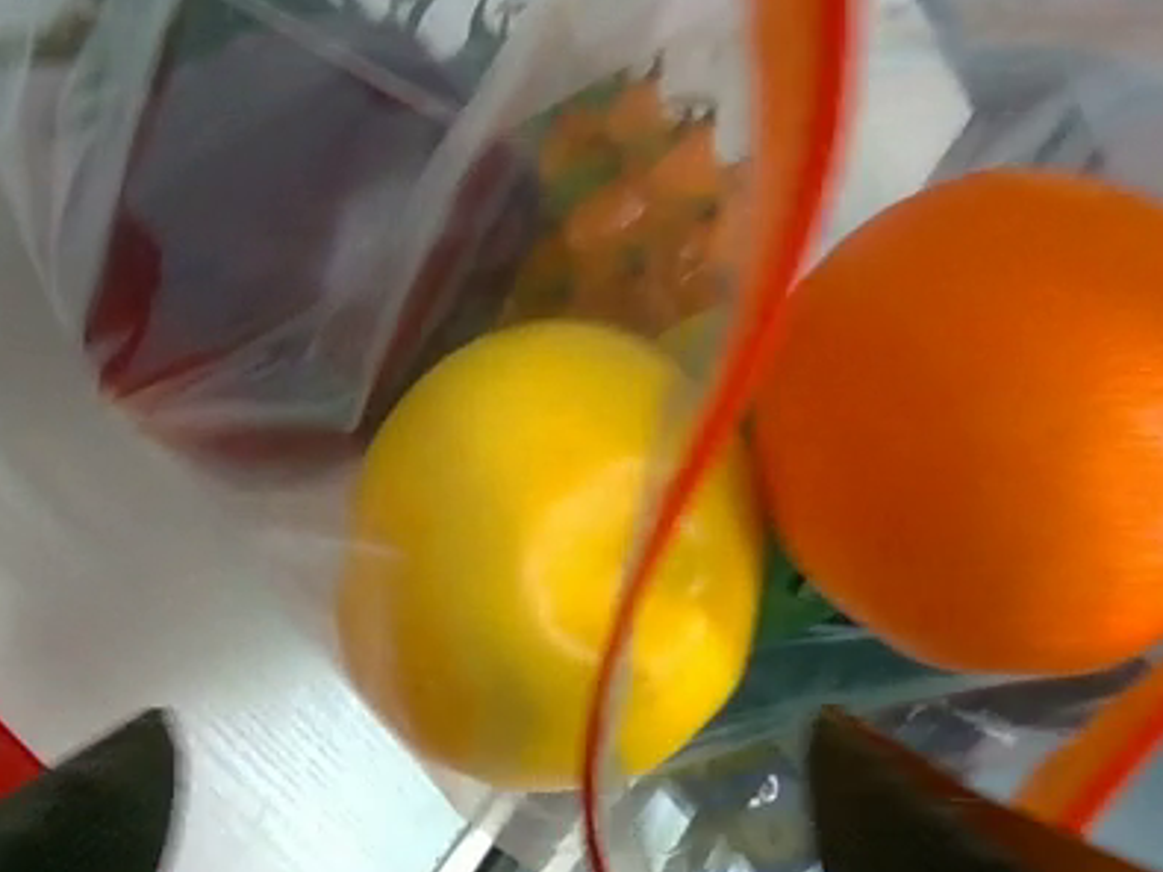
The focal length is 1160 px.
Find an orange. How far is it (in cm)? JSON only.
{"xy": [1023, 425], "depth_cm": 14.7}
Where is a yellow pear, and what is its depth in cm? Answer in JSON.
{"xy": [537, 558], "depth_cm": 16.2}
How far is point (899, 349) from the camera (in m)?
0.155
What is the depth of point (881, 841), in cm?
12.1
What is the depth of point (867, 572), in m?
0.165
